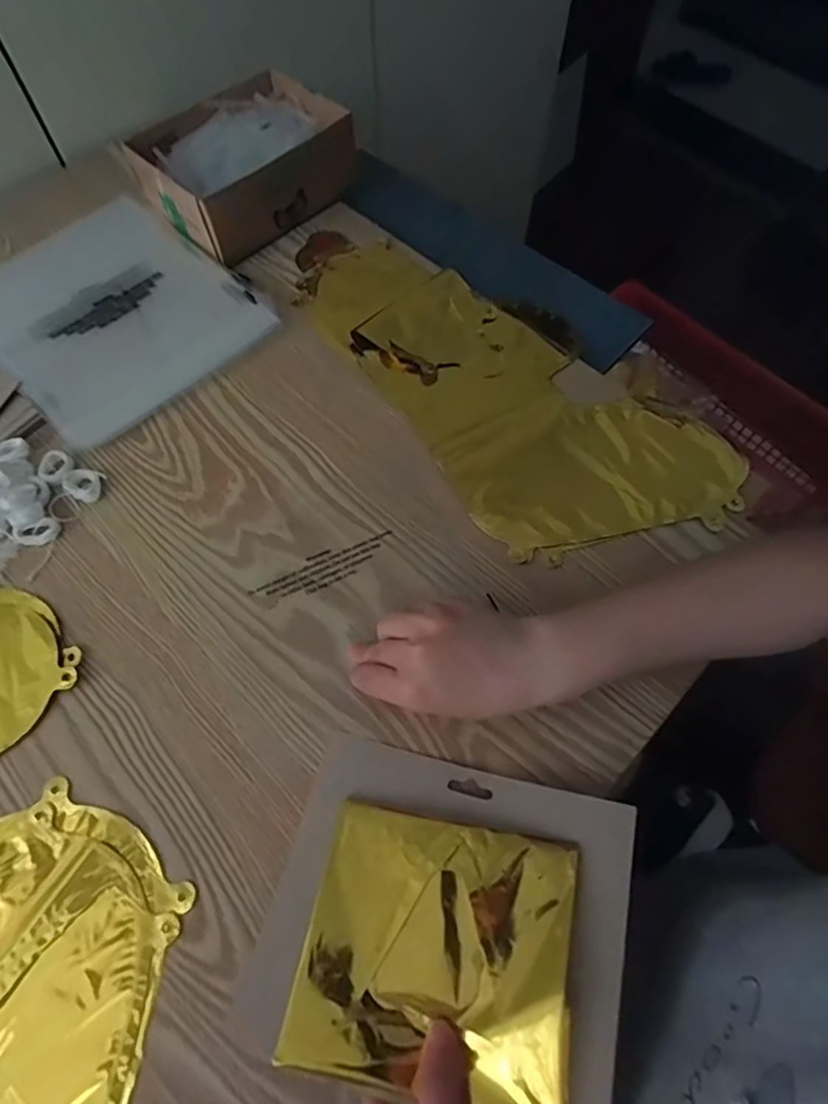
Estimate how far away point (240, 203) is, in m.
0.545
